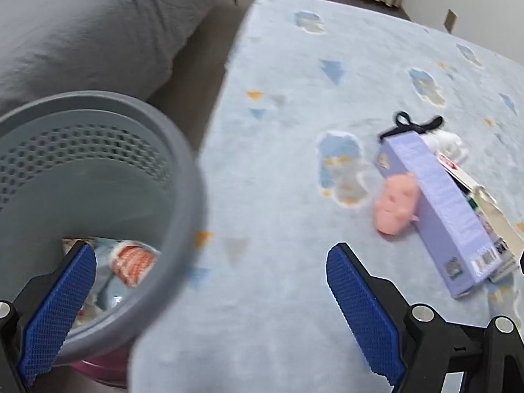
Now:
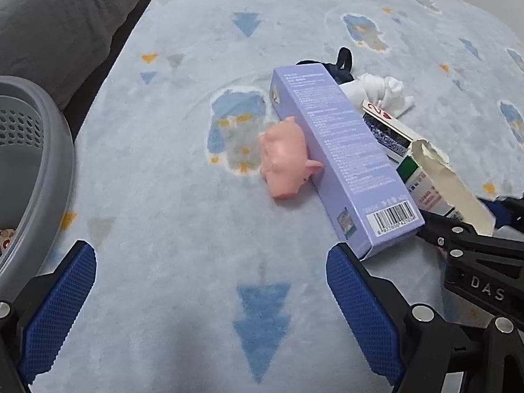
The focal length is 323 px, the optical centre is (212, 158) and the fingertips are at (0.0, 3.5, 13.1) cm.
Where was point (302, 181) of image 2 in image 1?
[408, 223]
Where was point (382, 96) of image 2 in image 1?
[450, 148]
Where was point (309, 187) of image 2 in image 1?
[411, 228]
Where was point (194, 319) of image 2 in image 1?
[320, 325]
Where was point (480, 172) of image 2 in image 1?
[514, 213]
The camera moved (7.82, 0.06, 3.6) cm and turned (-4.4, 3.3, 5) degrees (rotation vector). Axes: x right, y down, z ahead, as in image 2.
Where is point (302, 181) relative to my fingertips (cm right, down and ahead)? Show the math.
Match in image 1: (408, 223)
Lens distortion: too large to triangulate
Estimated depth ≈ 19.4 cm
Right of the camera ≈ 5.6 cm
Down from the camera ≈ 1.5 cm
Offset = (right, down, depth) - fingertips = (5.6, 1.5, 19.4) - (0.0, 3.5, 13.1) = (5.6, -2.0, 6.3) cm
Between the fingers? no
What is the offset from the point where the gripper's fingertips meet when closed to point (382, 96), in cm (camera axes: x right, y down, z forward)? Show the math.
Match in image 1: (450, 148)
Lens distortion: too large to triangulate
Estimated depth ≈ 22.2 cm
Right of the camera ≈ 13.1 cm
Down from the camera ≈ -4.8 cm
Offset = (right, down, depth) - fingertips = (13.1, -4.8, 22.2) - (0.0, 3.5, 13.1) = (13.1, -8.3, 9.1) cm
Between the fingers? no
